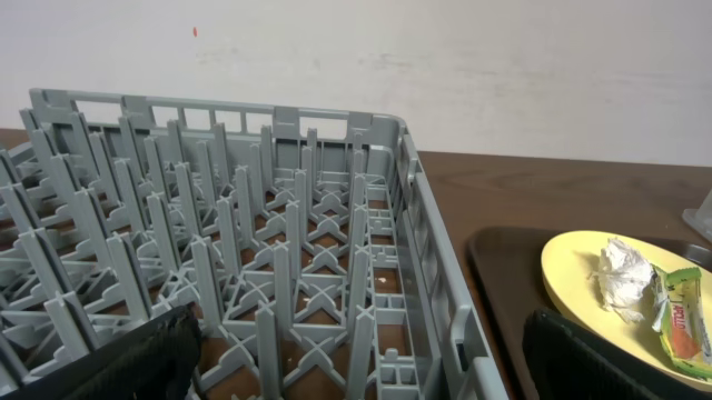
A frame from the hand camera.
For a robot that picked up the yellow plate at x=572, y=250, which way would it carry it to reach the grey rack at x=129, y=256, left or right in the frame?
Left

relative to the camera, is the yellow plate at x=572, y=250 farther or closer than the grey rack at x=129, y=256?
Farther

